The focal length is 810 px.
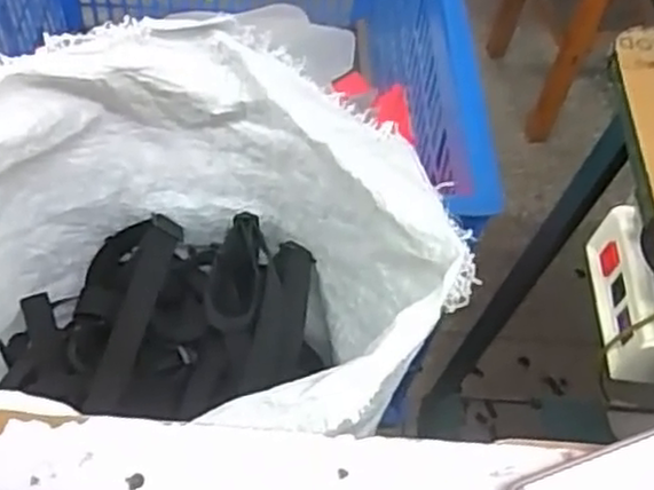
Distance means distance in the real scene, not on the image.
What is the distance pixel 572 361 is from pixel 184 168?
0.78m

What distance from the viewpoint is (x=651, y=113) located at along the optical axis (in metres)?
0.58

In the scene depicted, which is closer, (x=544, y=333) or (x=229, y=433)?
(x=229, y=433)

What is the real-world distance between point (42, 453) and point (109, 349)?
259mm

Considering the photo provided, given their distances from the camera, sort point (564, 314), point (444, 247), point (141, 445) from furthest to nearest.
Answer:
point (564, 314)
point (444, 247)
point (141, 445)

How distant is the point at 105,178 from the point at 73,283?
0.416 feet

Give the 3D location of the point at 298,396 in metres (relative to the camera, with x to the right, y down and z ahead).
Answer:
(-0.017, 0.089, 0.471)

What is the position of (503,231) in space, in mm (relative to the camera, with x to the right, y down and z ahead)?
(303, -23, 1402)

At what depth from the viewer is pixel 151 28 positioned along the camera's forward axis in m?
0.59

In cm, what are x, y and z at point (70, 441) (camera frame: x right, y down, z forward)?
(-13.2, 10.1, 41.1)

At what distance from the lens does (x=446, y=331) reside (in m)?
1.29

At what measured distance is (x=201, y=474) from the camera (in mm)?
408

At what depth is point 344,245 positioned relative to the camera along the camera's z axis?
651 millimetres

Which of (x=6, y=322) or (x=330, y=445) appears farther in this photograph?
(x=6, y=322)

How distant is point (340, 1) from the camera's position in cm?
144.7

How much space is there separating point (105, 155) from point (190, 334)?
164 mm

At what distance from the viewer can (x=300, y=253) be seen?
69.9 centimetres

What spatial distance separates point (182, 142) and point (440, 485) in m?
0.38

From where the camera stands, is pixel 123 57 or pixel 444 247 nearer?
pixel 444 247

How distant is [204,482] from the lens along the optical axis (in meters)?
0.41

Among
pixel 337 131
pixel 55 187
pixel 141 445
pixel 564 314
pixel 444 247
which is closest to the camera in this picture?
pixel 141 445

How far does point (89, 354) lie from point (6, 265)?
0.10 meters

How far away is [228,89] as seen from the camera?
61.6 centimetres
